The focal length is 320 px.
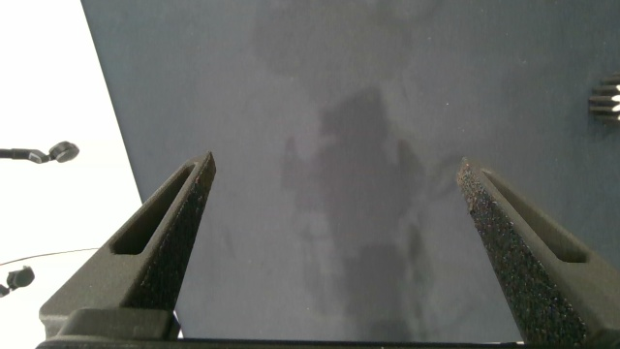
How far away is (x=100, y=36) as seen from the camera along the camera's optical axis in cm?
30.3

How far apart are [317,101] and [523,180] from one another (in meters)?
0.202

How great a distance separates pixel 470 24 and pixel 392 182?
0.489 ft

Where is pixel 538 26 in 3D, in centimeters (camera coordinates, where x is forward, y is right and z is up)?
(25.3, 18.5, 12.0)

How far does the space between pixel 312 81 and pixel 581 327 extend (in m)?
0.257

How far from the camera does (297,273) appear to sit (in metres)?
0.338

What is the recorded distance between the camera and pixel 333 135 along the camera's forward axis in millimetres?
298

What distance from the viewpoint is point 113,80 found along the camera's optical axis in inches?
12.30

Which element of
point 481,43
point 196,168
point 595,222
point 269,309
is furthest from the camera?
point 269,309

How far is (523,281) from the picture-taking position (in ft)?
0.278

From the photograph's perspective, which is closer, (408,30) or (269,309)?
(408,30)

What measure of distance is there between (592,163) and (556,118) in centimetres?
5.2

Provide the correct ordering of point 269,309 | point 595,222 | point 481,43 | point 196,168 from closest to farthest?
point 196,168 → point 481,43 → point 595,222 → point 269,309

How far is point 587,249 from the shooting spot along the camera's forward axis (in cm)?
8.1

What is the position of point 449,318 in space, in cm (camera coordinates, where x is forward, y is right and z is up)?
(32.5, 14.6, -15.0)

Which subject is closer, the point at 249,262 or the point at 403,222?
the point at 403,222

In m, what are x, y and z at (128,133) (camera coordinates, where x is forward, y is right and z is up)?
(0.324, -0.188, 0.042)

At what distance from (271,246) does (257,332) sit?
11.1 cm

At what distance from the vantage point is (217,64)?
0.295 m

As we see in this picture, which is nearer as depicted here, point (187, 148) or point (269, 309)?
point (187, 148)

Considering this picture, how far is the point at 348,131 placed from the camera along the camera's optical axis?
0.295 m

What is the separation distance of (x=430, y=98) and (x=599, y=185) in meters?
0.168

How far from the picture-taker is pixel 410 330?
33.4cm
